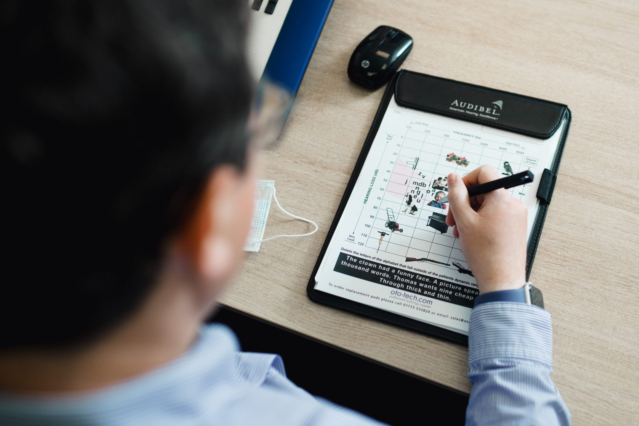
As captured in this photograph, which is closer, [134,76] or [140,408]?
[134,76]

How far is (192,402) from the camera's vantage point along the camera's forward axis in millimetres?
381

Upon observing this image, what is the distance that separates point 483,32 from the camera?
2.79 feet

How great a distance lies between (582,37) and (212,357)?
2.79 feet

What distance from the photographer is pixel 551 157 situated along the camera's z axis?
27.9 inches

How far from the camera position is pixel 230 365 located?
1.49 ft

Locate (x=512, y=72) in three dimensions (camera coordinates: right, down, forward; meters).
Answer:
(0.35, -0.25, 0.80)

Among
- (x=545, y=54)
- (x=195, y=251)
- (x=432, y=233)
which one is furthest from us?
(x=545, y=54)

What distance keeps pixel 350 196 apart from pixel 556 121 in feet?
1.18

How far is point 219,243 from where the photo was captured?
34 centimetres

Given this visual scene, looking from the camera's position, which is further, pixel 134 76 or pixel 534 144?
pixel 534 144

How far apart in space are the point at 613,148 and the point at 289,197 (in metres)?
0.54

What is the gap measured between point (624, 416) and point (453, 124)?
1.57 ft

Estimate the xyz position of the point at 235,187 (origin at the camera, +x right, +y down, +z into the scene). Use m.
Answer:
(-0.06, -0.02, 0.33)

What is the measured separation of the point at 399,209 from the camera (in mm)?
704

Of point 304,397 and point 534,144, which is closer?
point 304,397

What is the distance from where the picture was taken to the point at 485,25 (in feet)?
2.81

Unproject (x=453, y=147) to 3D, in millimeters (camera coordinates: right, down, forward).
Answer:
(224, -108, 740)

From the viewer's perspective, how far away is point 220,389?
0.43 meters

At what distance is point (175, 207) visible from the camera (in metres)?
0.29

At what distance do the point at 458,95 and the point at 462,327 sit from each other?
41 centimetres

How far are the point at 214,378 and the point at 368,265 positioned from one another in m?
0.31

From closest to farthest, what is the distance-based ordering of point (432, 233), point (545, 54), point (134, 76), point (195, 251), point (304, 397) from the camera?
point (134, 76) < point (195, 251) < point (304, 397) < point (432, 233) < point (545, 54)
